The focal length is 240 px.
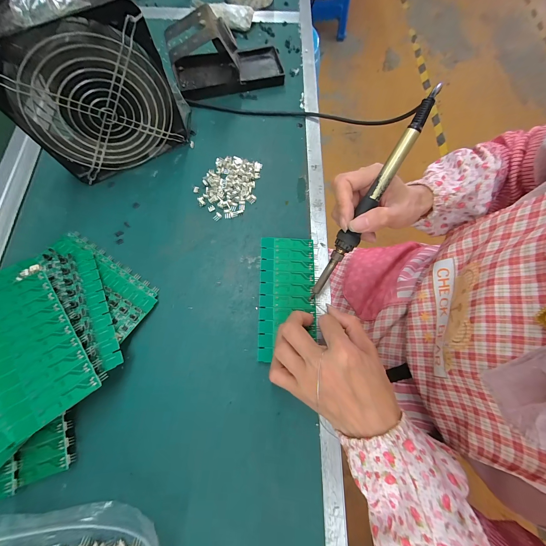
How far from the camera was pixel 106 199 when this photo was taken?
0.312m

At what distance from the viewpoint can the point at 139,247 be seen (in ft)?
0.966

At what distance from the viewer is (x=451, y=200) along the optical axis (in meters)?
0.272

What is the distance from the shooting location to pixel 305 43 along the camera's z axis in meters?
0.407

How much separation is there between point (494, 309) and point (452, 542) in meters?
0.181

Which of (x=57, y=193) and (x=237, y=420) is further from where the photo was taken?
(x=57, y=193)

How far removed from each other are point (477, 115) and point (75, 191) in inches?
80.25

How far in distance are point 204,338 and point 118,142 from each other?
9.98 inches

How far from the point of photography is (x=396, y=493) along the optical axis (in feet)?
0.617

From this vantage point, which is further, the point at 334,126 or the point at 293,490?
the point at 334,126

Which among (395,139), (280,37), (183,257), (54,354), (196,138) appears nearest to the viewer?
(54,354)

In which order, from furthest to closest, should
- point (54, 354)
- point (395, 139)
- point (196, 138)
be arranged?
point (395, 139) > point (196, 138) > point (54, 354)

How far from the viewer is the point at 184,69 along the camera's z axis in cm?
37.7

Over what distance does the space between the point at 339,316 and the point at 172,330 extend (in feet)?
0.584

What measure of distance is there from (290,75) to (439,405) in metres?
0.500

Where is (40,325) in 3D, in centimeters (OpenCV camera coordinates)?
(-21.3, 4.8, 22.2)

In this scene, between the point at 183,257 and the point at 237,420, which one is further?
the point at 183,257

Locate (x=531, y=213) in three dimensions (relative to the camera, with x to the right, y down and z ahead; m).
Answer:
(0.230, -0.053, 0.216)

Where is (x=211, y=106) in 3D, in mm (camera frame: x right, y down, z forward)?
(-91, -247, 359)

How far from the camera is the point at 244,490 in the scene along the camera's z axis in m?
0.227

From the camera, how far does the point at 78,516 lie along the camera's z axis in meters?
0.209

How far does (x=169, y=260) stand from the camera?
0.289 metres

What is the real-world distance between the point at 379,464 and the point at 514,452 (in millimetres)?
104
